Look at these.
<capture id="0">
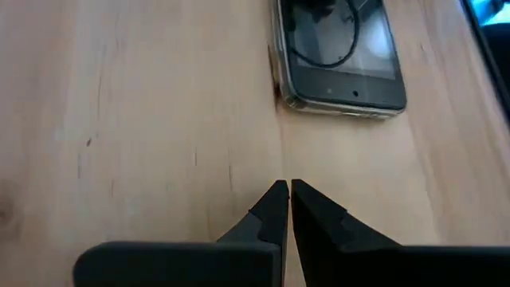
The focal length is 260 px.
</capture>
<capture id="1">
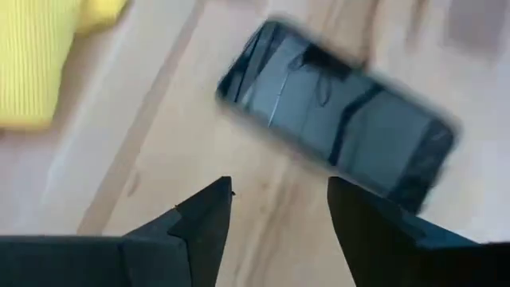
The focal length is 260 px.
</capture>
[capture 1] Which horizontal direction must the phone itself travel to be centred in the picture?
Left

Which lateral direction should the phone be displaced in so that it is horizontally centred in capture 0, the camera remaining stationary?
Left

